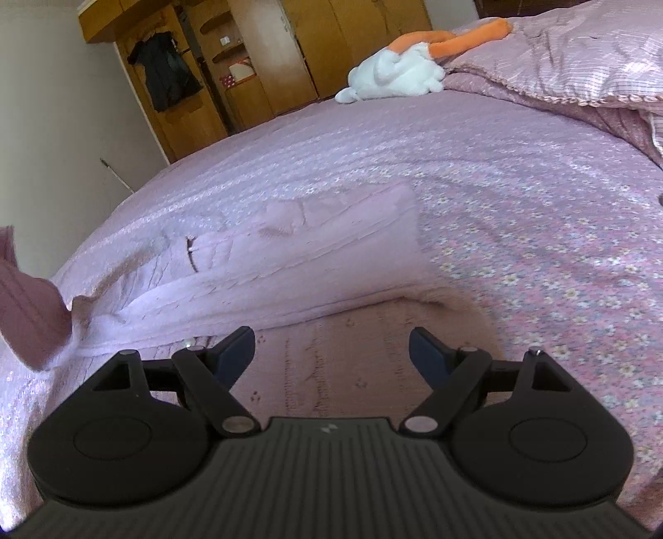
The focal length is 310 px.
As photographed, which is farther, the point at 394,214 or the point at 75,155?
the point at 75,155

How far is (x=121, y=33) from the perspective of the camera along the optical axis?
227.9 cm

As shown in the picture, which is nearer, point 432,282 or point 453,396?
point 453,396

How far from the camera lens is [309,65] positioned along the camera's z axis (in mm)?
2391

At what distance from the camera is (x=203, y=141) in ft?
10.424

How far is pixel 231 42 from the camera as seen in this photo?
257.0 cm

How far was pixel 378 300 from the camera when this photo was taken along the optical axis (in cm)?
23.1

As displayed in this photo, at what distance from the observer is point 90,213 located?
2.015 m

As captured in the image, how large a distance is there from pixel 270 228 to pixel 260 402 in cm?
24.1

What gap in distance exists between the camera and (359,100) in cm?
108.4

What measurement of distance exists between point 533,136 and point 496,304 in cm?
36.4

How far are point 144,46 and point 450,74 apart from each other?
3.395m

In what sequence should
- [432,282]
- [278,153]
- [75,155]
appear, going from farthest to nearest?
[75,155] → [278,153] → [432,282]

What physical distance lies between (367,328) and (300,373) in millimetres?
55

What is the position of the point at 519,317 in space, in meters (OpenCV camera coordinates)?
(0.120, 0.036, 0.176)

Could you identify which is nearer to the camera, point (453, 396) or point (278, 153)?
point (453, 396)

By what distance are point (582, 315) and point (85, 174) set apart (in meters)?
3.056

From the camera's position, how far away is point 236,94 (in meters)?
2.676

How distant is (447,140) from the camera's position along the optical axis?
45.3 centimetres

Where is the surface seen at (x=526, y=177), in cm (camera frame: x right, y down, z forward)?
(22.4, -9.8, 30.3)

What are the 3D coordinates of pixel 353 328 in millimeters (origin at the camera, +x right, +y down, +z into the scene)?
(15, 47, 218)

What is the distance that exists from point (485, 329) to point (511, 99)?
25.58 inches

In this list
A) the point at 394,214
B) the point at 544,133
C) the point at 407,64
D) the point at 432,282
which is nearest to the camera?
the point at 432,282
